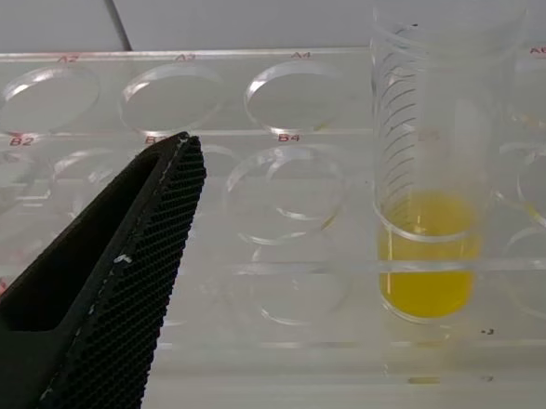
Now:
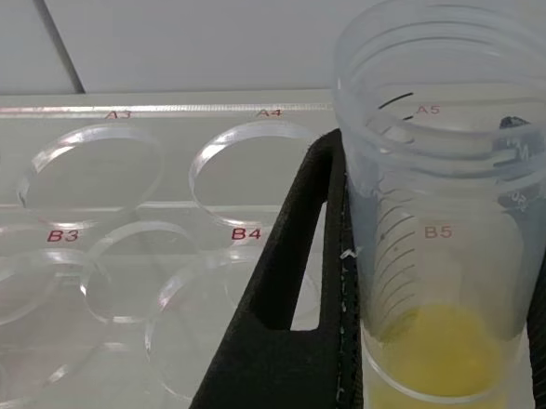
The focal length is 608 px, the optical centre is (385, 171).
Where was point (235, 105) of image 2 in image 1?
[275, 50]
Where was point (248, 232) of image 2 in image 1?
[291, 137]
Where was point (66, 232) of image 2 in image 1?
[157, 138]
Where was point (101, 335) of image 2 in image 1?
hidden
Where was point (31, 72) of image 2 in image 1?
[114, 25]
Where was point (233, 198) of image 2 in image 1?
[277, 117]
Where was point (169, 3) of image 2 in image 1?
out of view
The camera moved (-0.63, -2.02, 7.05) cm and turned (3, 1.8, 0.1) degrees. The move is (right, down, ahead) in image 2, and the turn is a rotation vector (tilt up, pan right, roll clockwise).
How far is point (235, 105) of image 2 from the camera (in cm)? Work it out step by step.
In image 1: (275, 50)
Lens distortion: small
Corrected for the turn = (275, 50) rotated by (-3, -1.8, -0.1) degrees = (256, 82)
Shift in y = 82 − 105 = -23 px
Pixels from centre = 82 − 171 = -89 px
Depth = (focal length × move down − pixels from centre × move ahead) ÷ shift = (608 × (-2.02) − (-89) × 7.05) ÷ (-23) = (-1228.16 − (-627.45)) ÷ (-23) = -600.71 ÷ (-23) = 26.1 cm
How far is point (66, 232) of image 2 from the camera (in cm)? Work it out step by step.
In image 1: (157, 138)
Lens distortion: small
Corrected for the turn = (157, 138) rotated by (-3, -1.8, -0.1) degrees = (135, 170)
Shift in x = 135 − 66 = 69 px
Pixels from centre = 135 − 385 = -250 px
Depth = (focal length × move right − pixels from centre × move ahead) ÷ shift = (608 × (-0.63) − (-250) × 7.05) ÷ 69 = (-383.04 − (-1762.5)) ÷ 69 = 1379.46 ÷ 69 = 20.0 cm
